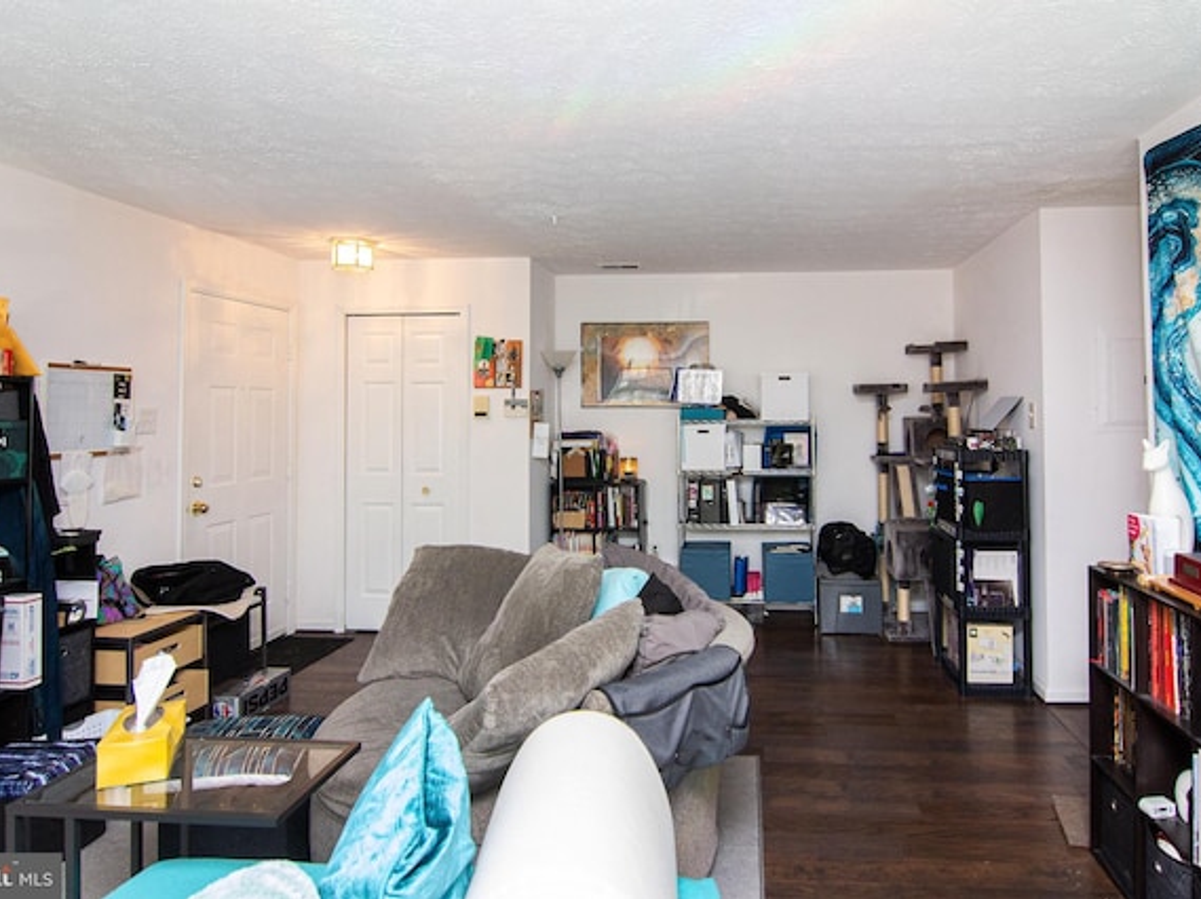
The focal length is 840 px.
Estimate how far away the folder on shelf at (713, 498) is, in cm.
614.1
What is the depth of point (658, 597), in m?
3.008
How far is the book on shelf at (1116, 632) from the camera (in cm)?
278.3
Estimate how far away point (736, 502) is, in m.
6.180
